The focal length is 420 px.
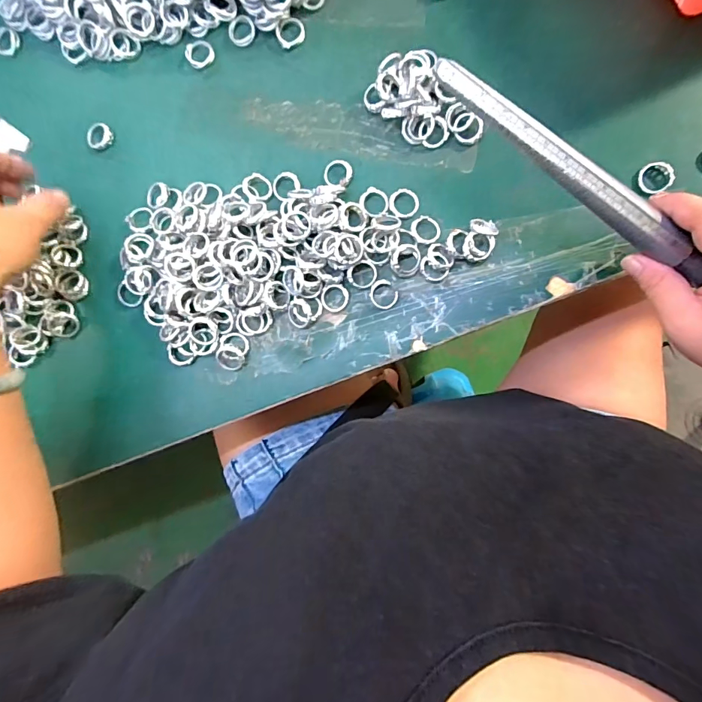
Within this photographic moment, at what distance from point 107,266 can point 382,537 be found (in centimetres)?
31.2

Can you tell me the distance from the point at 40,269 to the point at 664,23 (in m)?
0.503

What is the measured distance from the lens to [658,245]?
23.7 cm

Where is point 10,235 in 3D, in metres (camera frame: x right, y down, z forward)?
(-0.210, -0.072, 0.280)

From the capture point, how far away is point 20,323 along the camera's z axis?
0.359m

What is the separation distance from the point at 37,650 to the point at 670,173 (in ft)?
1.500

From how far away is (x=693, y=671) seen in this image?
13.5cm

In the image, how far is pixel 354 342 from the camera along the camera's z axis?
32.1cm

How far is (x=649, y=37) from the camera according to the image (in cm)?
28.3

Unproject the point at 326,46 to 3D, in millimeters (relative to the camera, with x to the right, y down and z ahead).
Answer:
(-17, -241, 333)

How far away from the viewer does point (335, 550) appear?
6.72 inches

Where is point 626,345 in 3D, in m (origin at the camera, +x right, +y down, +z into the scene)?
(0.279, -0.005, 0.399)

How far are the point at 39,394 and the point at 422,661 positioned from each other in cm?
35.9

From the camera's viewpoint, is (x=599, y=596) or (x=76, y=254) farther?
(x=76, y=254)

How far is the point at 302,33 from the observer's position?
1.096 ft

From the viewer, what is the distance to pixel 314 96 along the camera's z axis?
0.332 metres

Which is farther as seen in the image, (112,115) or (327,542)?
(112,115)

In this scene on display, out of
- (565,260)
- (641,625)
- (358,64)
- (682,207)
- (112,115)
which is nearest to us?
(641,625)

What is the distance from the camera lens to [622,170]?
287 mm

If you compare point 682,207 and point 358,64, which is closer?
point 682,207

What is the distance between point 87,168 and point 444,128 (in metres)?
0.292

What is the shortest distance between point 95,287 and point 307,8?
0.279 m

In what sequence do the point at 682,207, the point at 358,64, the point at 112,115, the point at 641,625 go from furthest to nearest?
the point at 112,115
the point at 358,64
the point at 682,207
the point at 641,625
